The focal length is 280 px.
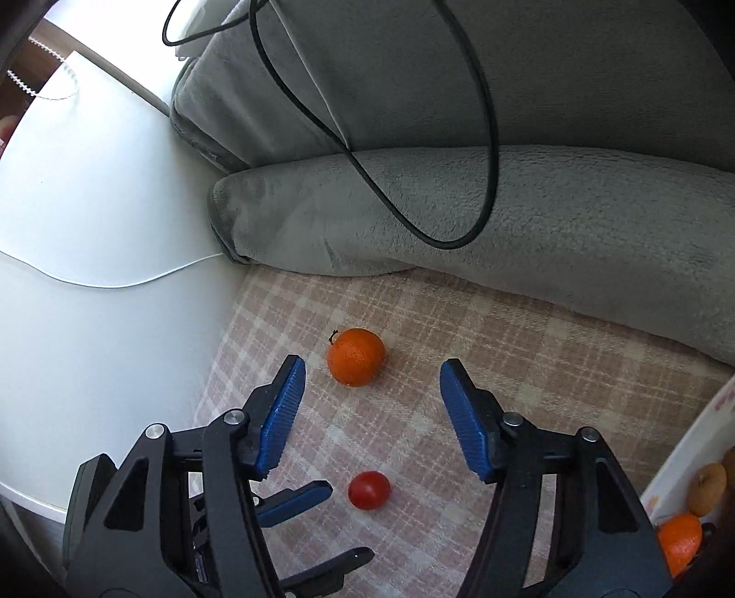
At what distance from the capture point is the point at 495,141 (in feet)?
0.219

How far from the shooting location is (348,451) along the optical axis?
164mm

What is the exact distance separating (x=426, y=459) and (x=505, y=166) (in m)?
0.154

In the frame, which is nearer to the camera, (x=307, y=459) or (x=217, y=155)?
(x=307, y=459)

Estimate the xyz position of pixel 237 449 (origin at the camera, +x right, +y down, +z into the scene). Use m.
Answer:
(-0.035, 0.043, 0.061)

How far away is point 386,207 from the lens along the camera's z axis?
150 millimetres

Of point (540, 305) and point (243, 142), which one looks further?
point (243, 142)

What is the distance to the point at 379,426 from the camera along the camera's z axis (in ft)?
0.529

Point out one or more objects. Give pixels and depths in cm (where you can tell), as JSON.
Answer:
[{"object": "fruit plate", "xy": [679, 465]}, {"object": "white wall", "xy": [92, 239]}, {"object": "mandarin", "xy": [356, 363], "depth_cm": 15.9}]

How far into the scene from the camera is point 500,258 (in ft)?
0.387

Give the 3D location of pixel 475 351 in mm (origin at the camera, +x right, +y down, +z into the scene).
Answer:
(59, 34, 148)

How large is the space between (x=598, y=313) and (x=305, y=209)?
20.9 centimetres

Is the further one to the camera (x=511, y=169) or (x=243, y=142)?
(x=243, y=142)

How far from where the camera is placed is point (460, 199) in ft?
0.386

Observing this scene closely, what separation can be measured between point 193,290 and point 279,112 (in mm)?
238

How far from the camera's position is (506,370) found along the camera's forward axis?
134 mm

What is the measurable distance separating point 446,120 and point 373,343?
129mm

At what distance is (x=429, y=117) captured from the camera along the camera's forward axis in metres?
0.122
